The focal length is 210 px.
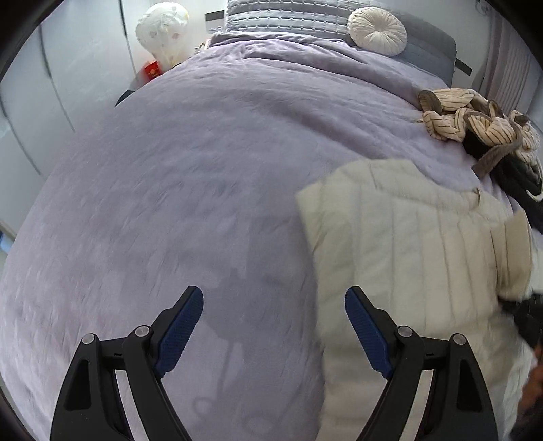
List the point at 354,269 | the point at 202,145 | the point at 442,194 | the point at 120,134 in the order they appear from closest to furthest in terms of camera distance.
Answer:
the point at 354,269 < the point at 442,194 < the point at 202,145 < the point at 120,134

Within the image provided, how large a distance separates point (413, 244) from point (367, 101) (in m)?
0.482

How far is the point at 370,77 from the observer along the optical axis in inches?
21.58

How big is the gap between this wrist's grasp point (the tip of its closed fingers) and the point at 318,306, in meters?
0.059

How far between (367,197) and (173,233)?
0.224 m

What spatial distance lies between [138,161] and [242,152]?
18.5cm

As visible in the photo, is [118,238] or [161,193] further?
[161,193]

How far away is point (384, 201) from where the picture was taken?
22.3 centimetres

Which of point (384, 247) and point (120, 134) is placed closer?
point (384, 247)

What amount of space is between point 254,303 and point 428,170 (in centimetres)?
36.2

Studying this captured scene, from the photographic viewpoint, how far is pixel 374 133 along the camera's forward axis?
0.332m

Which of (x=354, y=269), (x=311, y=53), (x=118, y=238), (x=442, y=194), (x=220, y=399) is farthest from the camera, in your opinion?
(x=311, y=53)

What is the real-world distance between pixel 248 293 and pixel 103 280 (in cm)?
17.4

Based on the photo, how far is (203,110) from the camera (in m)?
0.389

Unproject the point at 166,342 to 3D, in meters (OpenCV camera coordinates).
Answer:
(-0.042, 0.044, 0.067)

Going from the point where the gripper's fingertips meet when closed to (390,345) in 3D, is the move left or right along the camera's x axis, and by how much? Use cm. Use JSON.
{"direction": "right", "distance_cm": 4.5}

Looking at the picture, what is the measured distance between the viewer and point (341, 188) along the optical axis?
0.735 feet

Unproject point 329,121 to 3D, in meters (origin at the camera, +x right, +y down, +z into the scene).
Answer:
(0.104, -0.202, 0.341)

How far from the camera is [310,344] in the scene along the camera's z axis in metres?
0.159

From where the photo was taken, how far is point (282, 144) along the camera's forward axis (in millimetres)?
308

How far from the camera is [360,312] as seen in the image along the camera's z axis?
9.0cm

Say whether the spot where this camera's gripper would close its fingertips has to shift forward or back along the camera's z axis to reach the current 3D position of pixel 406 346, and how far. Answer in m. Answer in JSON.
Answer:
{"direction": "back", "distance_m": 0.072}

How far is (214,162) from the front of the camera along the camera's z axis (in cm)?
28.3

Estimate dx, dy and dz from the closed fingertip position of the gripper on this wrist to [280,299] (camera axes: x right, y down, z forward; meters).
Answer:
(0.007, 0.028, 0.055)

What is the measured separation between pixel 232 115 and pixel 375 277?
382 mm

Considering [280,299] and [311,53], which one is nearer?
[280,299]

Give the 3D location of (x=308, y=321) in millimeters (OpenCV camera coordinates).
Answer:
(31, 81, 174)
